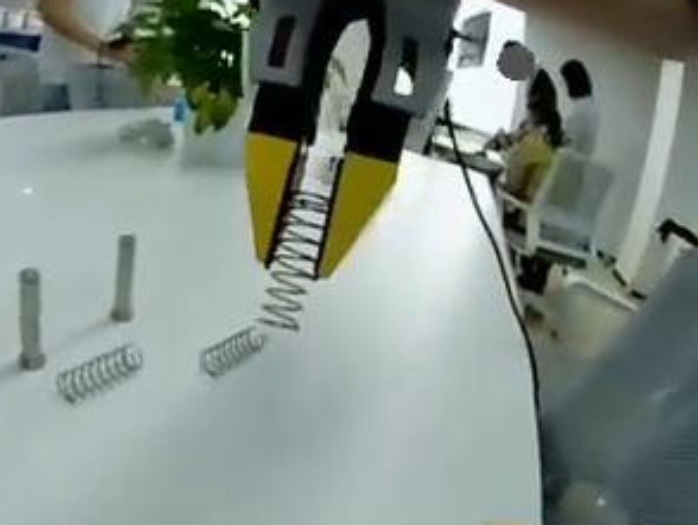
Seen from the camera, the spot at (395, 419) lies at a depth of 0.294 m.
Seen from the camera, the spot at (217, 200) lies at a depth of 0.640 m.
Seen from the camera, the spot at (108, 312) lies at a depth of 0.315 m.
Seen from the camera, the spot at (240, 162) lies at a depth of 0.882 m.
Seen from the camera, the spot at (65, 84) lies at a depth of 1.345 m.
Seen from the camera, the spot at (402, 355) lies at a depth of 0.374 m.
